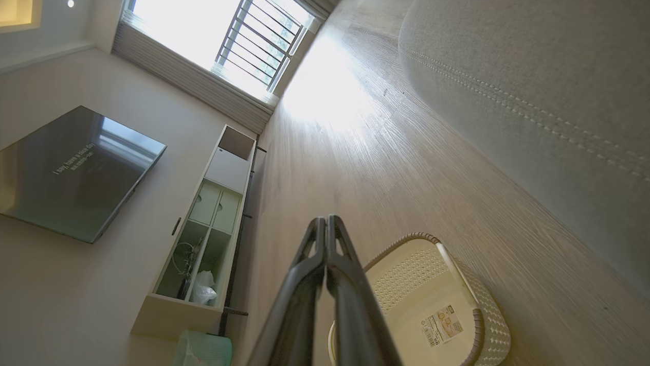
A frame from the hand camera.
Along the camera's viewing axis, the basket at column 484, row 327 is 0.3 m out.
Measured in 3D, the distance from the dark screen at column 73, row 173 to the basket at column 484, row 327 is 2.2 m.
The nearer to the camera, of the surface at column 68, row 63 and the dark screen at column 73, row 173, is the dark screen at column 73, row 173.
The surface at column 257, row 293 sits 1.4 m from the camera.
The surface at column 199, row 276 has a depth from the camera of 1.4 m.
